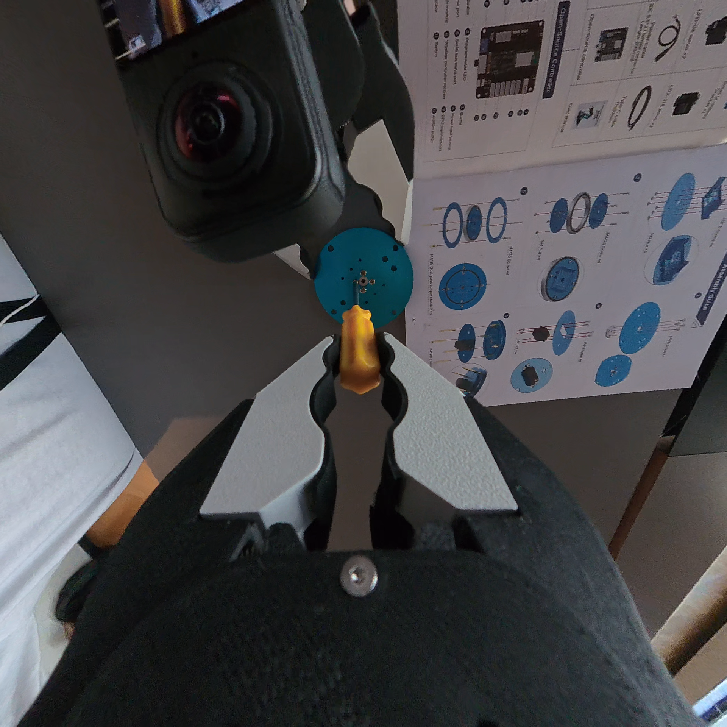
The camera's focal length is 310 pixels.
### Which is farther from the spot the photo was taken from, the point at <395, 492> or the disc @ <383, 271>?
disc @ <383, 271>

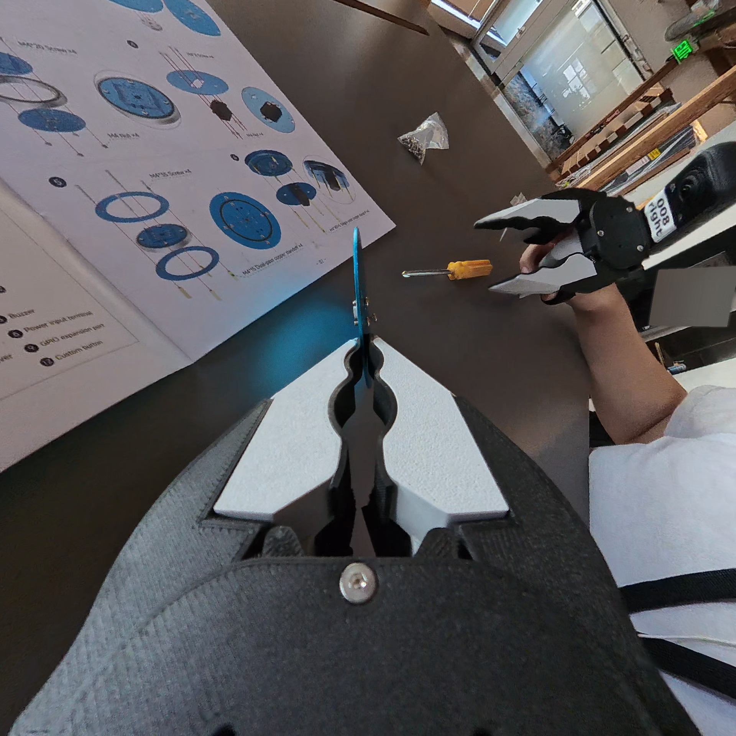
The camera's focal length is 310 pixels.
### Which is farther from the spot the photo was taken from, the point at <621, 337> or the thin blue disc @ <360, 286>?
point at <621, 337>

